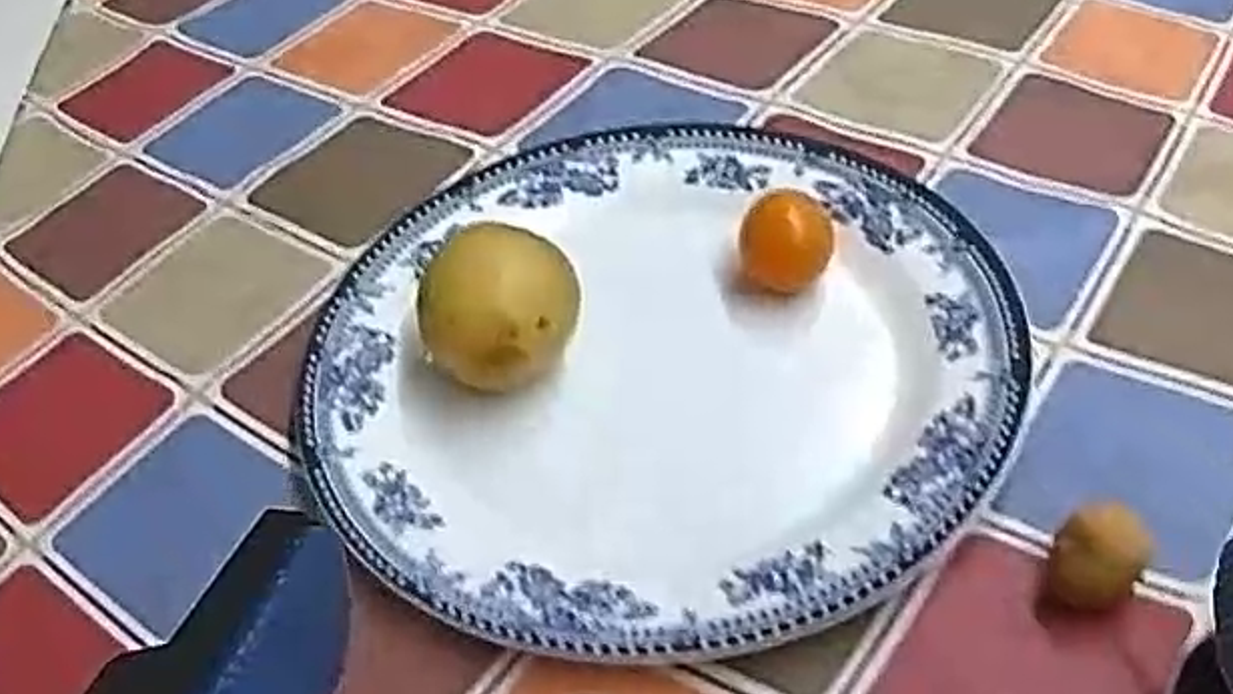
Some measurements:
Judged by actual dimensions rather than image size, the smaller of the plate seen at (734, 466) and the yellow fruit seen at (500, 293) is the yellow fruit.
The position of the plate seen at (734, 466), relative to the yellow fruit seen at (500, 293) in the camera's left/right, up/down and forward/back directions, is 0.066 metres right, 0.047 metres down and 0.003 metres back.
